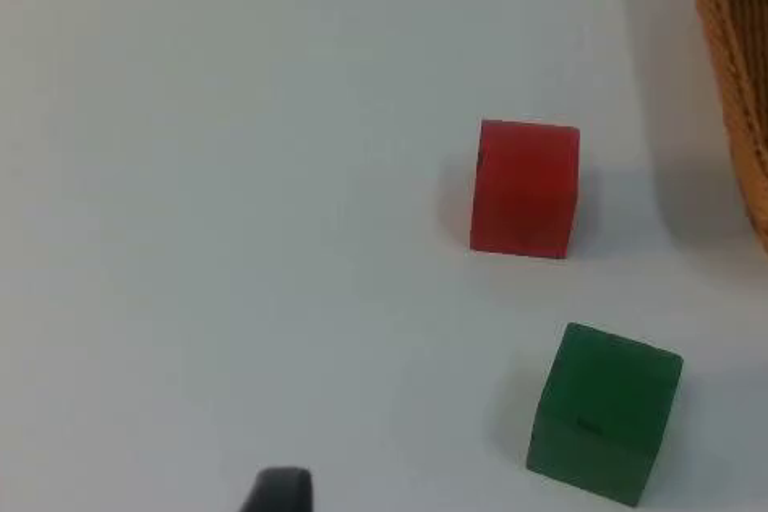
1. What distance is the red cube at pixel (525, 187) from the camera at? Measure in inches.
18.8 in.
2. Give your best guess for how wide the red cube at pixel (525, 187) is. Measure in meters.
0.047 m.
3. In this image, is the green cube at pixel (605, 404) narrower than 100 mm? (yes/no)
Yes.
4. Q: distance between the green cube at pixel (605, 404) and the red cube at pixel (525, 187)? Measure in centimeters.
12.3 cm.
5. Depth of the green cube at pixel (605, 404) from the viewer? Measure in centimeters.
39.9 cm.
